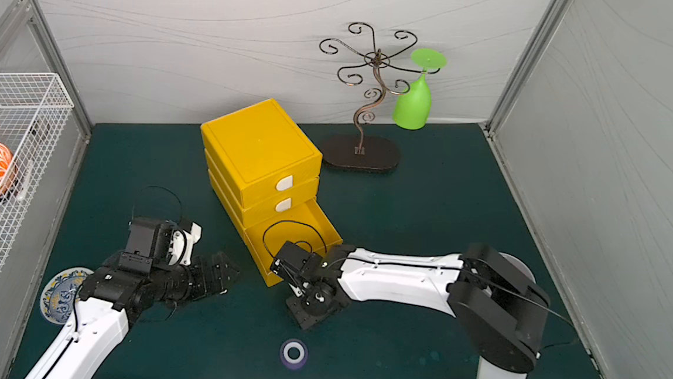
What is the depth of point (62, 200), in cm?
114.1
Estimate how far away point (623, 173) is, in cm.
81.8
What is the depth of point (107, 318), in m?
0.532
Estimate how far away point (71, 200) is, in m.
1.080
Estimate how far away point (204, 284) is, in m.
0.694
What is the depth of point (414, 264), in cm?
56.0
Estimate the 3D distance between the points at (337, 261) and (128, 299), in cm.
30.4
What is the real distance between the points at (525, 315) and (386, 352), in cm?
41.0
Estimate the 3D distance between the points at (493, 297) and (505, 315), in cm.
5.0
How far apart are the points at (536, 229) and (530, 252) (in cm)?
11.9
